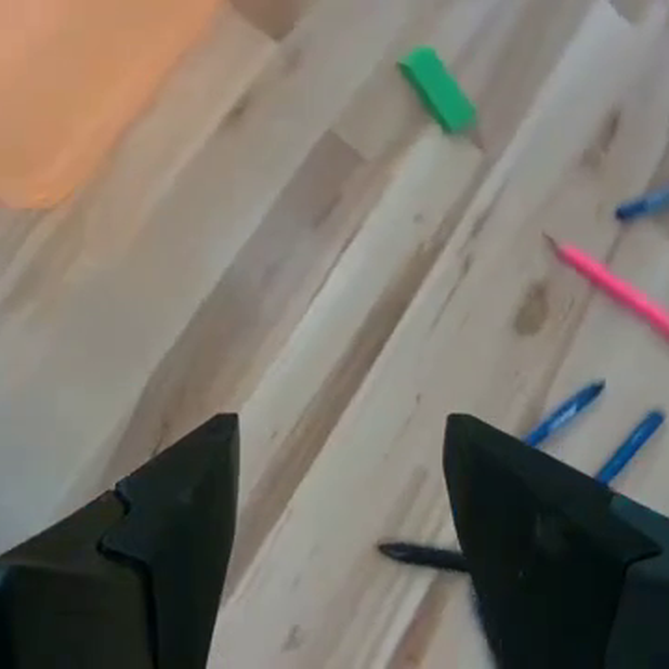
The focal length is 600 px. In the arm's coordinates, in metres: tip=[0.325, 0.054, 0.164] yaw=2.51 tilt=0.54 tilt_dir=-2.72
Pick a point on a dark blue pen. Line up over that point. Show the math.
Dark blue pen: pixel (573, 407)
Going straight down, the gripper lands at: (210, 425)
Error right in the image: about 0.205 m
Error up in the image: about 0.006 m
Image right, in the arm's axes = (cos(yaw), sin(yaw)) = (cos(2.51), sin(2.51)) = (-0.807, 0.590)
Image up, in the arm's axes = (-sin(yaw), cos(yaw)) = (-0.590, -0.807)
Move = error right * image right + error up * image up = 0.205 * (-0.807, 0.590) + 0.006 * (-0.590, -0.807) = (-0.169, 0.116) m
Goal = tip + move = (0.325, 0.054) + (-0.169, 0.116) = (0.156, 0.170) m
Length of the move = sqrt((-0.169)^2 + 0.116^2) = 0.205 m
Already lined up (within 0.02 m)? 0.205 >= 0.02, so no
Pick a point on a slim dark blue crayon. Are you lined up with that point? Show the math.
Slim dark blue crayon: pixel (668, 196)
Going straight down, the gripper lands at: (210, 425)
Error right in the image: about 0.282 m
Error up in the image: about 0.137 m
Image right, in the arm's axes = (cos(yaw), sin(yaw)) = (cos(2.51), sin(2.51)) = (-0.807, 0.590)
Image up, in the arm's axes = (-sin(yaw), cos(yaw)) = (-0.590, -0.807)
Move = error right * image right + error up * image up = 0.282 * (-0.807, 0.590) + 0.137 * (-0.590, -0.807) = (-0.308, 0.056) m
Goal = tip + move = (0.325, 0.054) + (-0.308, 0.056) = (0.017, 0.110) m
Length of the move = sqrt((-0.308)^2 + 0.056^2) = 0.313 m
Lined up (within 0.02 m)? 0.313 >= 0.02, so no
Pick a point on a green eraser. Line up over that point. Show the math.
Green eraser: pixel (424, 67)
Going straight down, the gripper lands at: (210, 425)
Error right in the image: about 0.113 m
Error up in the image: about 0.191 m
Image right, in the arm's axes = (cos(yaw), sin(yaw)) = (cos(2.51), sin(2.51)) = (-0.807, 0.590)
Image up, in the arm's axes = (-sin(yaw), cos(yaw)) = (-0.590, -0.807)
Move = error right * image right + error up * image up = 0.113 * (-0.807, 0.590) + 0.191 * (-0.590, -0.807) = (-0.204, -0.087) m
Goal = tip + move = (0.325, 0.054) + (-0.204, -0.087) = (0.121, -0.033) m
Length of the move = sqrt((-0.204)^2 + (-0.087)^2) = 0.222 m
Already lined up (within 0.02 m)? 0.222 >= 0.02, so no
